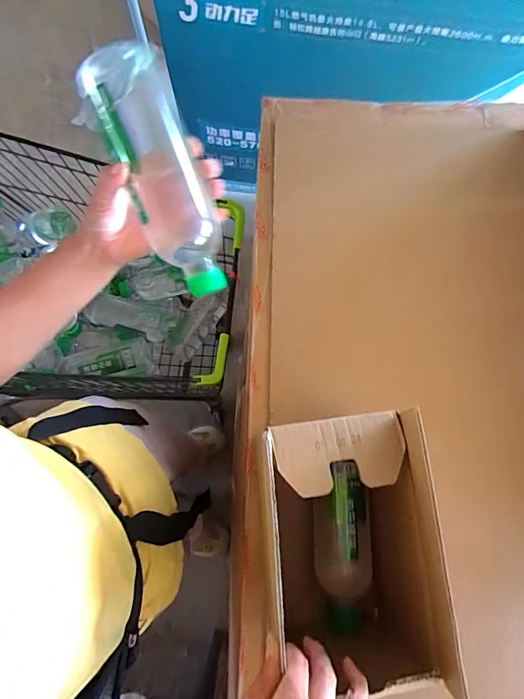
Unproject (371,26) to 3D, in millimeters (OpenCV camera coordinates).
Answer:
(211, -621, 811)

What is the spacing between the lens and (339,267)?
2.244ft

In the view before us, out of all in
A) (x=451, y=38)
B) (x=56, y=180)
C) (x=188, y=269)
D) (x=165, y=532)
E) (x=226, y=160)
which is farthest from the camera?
(x=226, y=160)

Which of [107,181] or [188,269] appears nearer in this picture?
[107,181]

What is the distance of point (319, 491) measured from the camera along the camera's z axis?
0.366 metres

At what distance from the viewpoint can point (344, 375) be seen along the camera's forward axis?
0.727 meters

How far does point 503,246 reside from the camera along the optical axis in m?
0.605

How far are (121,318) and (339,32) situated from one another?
709mm

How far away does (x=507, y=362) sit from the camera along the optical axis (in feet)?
2.118

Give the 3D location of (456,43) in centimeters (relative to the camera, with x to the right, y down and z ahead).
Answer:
(38.2, -60.0, 82.9)

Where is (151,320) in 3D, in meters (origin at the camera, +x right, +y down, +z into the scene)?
(-0.216, -0.057, 0.822)

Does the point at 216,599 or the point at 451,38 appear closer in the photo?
the point at 451,38

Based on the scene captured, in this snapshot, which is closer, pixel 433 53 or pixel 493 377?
pixel 493 377

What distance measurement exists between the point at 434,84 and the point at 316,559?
3.202 feet

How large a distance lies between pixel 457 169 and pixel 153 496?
0.619 metres

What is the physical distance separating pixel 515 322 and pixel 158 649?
1.224 meters

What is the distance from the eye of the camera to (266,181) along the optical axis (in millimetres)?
625

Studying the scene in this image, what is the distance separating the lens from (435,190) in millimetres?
616

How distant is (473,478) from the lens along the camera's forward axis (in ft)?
2.098

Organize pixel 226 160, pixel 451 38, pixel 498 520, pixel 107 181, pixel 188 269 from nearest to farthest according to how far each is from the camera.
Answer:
pixel 107 181 → pixel 188 269 → pixel 498 520 → pixel 451 38 → pixel 226 160

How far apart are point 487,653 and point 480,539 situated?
0.445 ft

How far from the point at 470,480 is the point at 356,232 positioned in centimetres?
41.5

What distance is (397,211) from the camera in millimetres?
625
